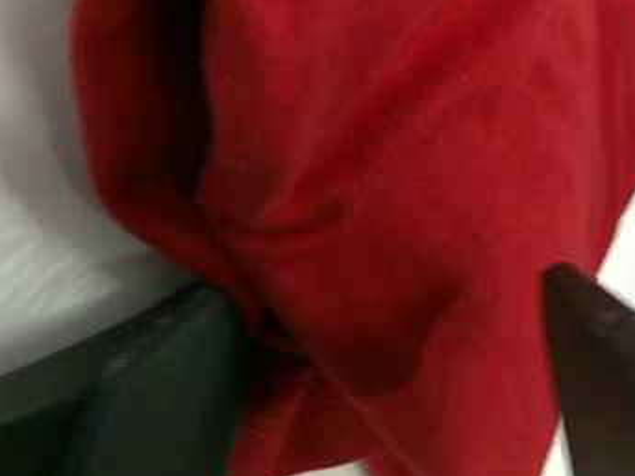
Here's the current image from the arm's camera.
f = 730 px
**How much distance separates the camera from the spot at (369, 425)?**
The depth is 15.7 centimeters.

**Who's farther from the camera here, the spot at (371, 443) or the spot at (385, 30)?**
The more distant is the spot at (371, 443).

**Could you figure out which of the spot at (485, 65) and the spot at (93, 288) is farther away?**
My answer is the spot at (485, 65).

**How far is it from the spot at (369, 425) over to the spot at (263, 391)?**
roughly 2.5 centimeters

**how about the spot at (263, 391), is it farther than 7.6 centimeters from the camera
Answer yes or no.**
Yes.

